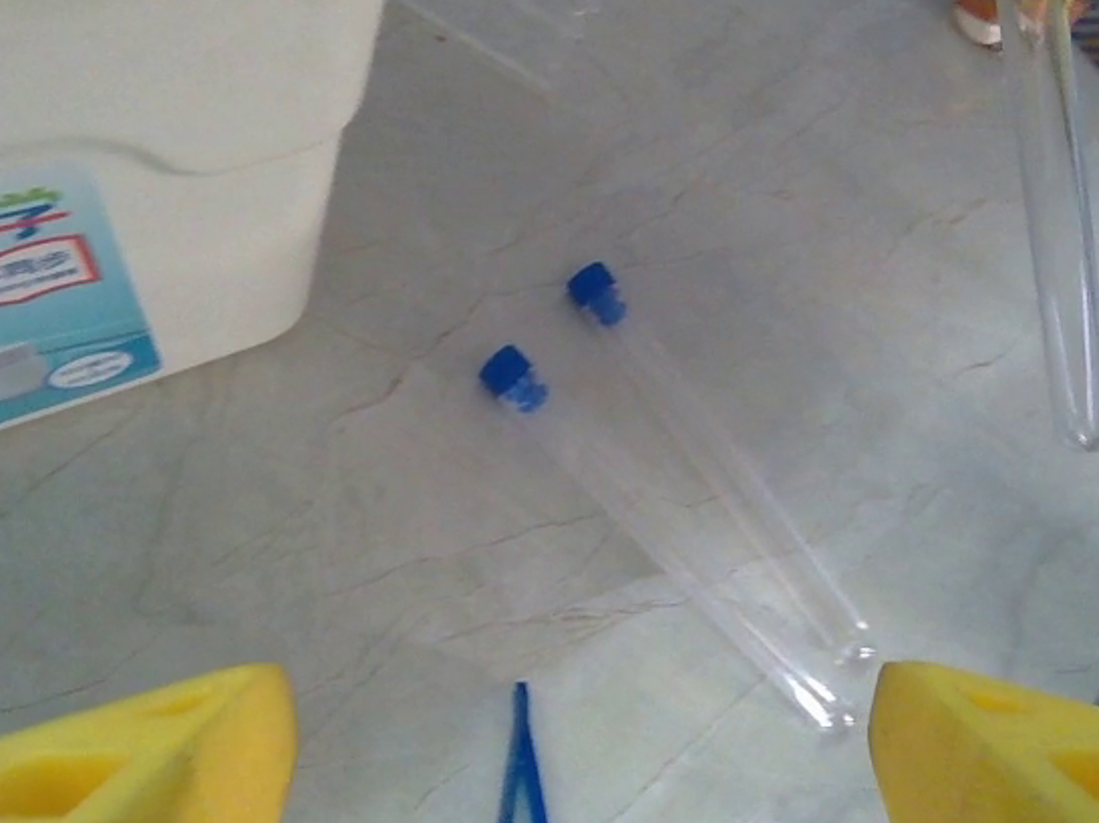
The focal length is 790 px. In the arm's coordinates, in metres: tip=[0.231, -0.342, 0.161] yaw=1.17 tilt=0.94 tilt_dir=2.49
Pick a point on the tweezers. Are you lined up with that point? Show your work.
Tweezers: at (522, 753)
Spot straight below the gripper: (412, 751)
Gap right in the picture ≈ 0.031 m
Gap up in the picture ≈ -0.001 m
Picture right, in the arm's axes = (cos(yaw), sin(yaw)) = (cos(1.17), sin(1.17)) = (0.390, 0.921)
Picture up, in the arm's axes = (-sin(yaw), cos(yaw)) = (-0.921, 0.390)
Move = gap right · picture right + gap up · picture up = 0.031 · (0.390, 0.921) + (-0.001) · (-0.921, 0.390) = (0.013, 0.028) m
New position = tip + move = (0.231, -0.342) + (0.013, 0.028) = (0.244, -0.314) m
Distance to move = √(0.013² + 0.028²) = 0.031 m
Lined up (within 0.02 m)? 0.031 ≥ 0.02, so no
